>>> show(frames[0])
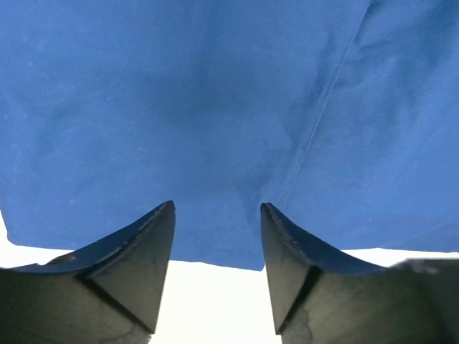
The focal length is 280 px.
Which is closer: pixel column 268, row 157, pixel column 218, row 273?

pixel column 268, row 157

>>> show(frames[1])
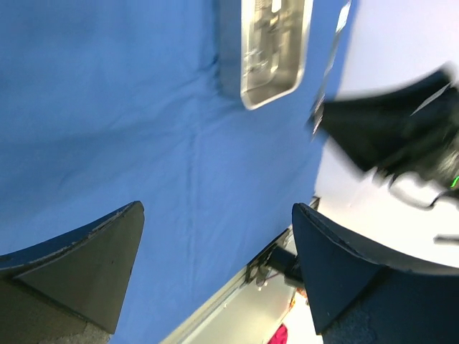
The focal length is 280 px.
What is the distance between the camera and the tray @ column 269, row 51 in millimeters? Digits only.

424

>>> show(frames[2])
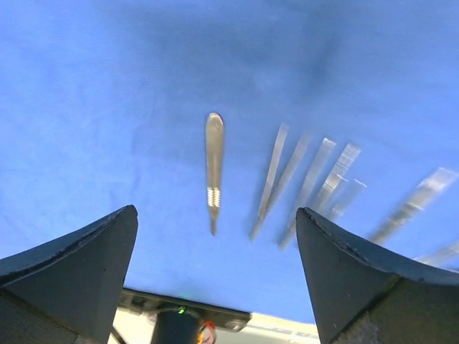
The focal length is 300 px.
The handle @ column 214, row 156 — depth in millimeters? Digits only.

226

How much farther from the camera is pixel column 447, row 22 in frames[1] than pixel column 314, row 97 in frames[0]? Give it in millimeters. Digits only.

406

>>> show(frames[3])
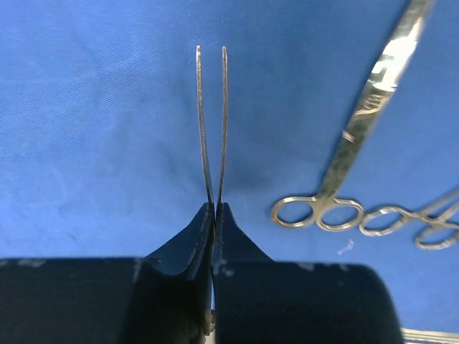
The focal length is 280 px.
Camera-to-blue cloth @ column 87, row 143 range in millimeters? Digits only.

137

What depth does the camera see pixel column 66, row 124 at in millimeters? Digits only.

130

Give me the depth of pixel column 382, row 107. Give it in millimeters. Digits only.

112

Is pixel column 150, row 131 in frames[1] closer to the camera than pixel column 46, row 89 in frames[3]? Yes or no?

No.

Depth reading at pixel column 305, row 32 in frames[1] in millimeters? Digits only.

405

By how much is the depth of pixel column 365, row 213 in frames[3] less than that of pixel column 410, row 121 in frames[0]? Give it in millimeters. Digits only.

31

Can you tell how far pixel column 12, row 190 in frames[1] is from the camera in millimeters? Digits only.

215

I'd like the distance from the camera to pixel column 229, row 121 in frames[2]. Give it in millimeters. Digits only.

204

